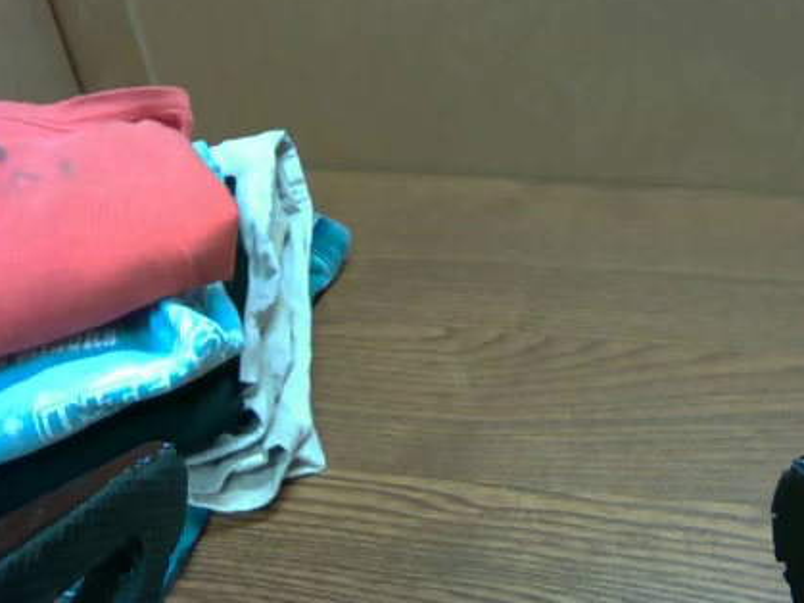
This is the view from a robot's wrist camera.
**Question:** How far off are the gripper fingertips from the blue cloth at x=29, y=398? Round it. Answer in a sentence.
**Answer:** The fingertips are 20 cm from the blue cloth at x=29, y=398.

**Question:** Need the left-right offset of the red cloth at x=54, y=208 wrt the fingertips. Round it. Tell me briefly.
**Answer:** About 16 cm left.

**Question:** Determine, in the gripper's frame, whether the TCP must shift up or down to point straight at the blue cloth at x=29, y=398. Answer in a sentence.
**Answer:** For pointing at the blue cloth at x=29, y=398, the required vertical shift in gripper coordinates is down.

